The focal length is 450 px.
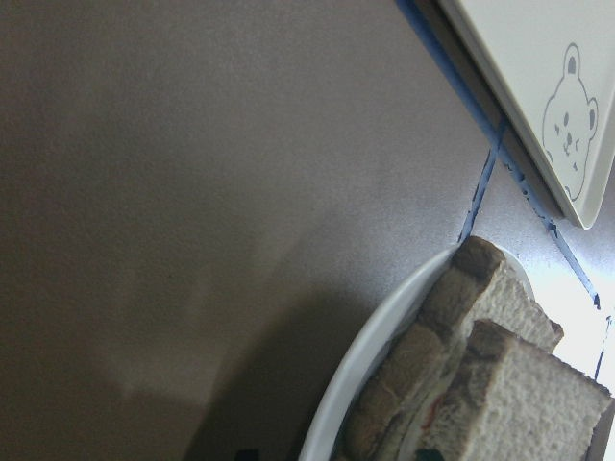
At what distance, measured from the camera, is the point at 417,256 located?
0.705 ft

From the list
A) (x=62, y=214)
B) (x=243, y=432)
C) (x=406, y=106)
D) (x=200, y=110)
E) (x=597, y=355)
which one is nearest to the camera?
(x=62, y=214)

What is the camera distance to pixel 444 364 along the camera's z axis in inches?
6.34

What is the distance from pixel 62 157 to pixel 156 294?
0.04m

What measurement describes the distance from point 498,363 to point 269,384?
0.261 ft

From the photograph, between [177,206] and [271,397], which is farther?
[271,397]

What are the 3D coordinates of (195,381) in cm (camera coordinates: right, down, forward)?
(-3.5, 4.6, 13.9)

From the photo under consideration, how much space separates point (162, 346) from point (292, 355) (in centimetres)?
5.3

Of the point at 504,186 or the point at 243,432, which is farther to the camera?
the point at 504,186

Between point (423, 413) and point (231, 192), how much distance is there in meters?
0.10

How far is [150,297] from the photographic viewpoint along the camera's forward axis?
12.5 centimetres

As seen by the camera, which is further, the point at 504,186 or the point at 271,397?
the point at 504,186

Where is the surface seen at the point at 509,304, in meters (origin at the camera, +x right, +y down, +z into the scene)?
(0.082, 0.029, 0.182)

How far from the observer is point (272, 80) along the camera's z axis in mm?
142

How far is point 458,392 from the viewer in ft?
0.51

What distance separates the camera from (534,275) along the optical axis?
0.32 meters

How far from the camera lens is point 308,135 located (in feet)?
0.51

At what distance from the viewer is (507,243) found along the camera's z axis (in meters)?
0.28

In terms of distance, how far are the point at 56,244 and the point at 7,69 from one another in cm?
4.0

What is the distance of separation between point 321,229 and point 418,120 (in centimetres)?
7.3

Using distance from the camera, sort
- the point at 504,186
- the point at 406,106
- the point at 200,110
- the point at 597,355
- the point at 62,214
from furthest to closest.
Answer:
the point at 597,355
the point at 504,186
the point at 406,106
the point at 200,110
the point at 62,214

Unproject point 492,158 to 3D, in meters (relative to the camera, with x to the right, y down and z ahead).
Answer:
(0.104, -0.042, 0.253)

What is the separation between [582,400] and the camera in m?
0.19
